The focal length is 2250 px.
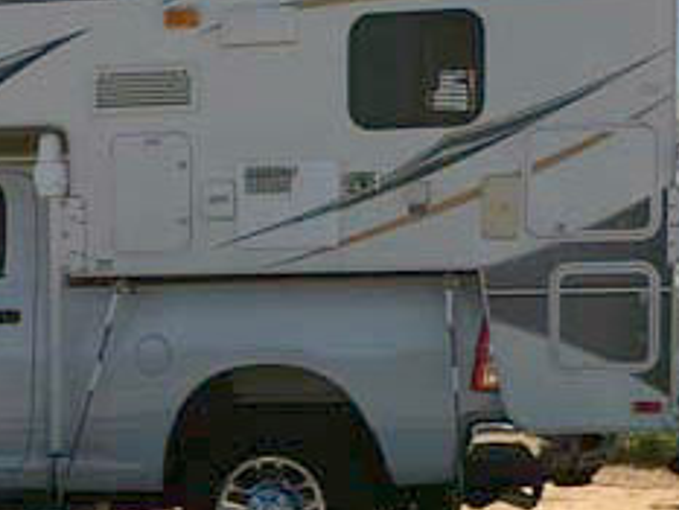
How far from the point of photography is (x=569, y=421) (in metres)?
9.05

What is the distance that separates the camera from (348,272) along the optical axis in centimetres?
926

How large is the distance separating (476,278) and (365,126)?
773mm

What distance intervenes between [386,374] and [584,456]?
0.92 meters

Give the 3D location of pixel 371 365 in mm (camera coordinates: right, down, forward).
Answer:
(129, 451, 9179)

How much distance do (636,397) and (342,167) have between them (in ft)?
4.94

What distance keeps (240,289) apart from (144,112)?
2.82ft

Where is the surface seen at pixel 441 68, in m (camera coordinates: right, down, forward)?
(0.41, -0.76, 9.25)

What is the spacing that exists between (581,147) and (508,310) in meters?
0.71

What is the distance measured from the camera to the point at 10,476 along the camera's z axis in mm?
9549

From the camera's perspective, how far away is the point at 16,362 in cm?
955

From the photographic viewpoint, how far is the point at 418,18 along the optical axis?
926cm

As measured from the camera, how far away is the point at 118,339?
948 cm

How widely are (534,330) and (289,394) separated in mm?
1046

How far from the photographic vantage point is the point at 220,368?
931cm

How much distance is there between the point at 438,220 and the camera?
360 inches

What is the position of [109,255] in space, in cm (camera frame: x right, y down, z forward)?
(-97, 0, 942)

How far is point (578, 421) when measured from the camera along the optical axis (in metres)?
9.03
